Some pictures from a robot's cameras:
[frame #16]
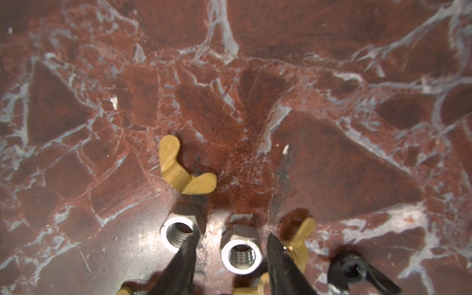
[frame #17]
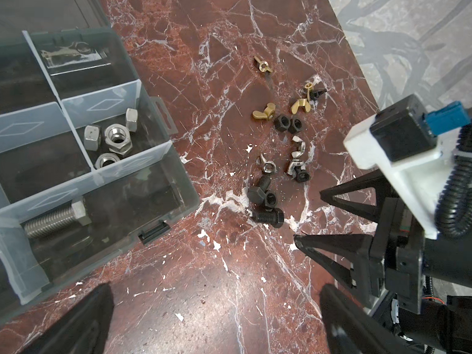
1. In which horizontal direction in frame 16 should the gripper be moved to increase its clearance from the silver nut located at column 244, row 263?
left
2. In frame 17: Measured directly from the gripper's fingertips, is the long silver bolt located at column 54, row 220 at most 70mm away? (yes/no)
No.
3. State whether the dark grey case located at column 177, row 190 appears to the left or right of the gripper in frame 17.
left
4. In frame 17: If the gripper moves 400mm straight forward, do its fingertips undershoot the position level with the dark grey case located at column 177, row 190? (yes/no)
No.
